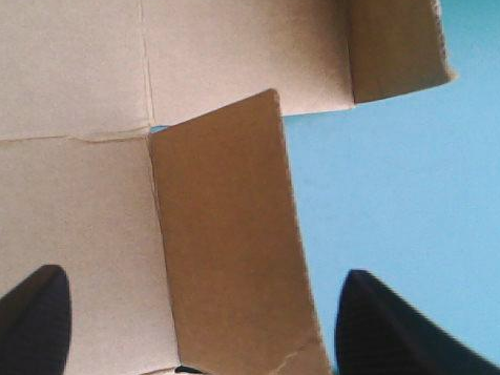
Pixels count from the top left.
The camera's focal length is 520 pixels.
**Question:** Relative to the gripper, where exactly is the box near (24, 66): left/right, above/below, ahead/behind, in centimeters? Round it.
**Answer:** left 7 centimetres / up 4 centimetres / forward 10 centimetres

